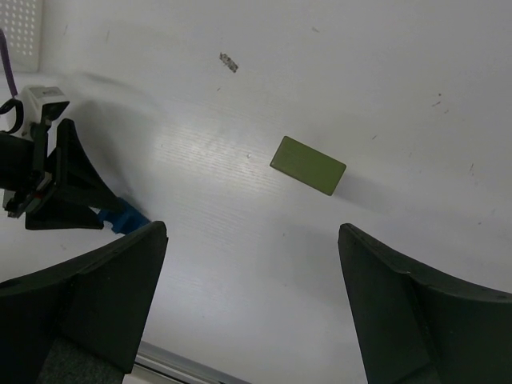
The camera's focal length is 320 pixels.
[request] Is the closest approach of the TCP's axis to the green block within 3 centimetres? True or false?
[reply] False
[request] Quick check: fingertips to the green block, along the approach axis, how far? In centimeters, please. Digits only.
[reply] 11.3
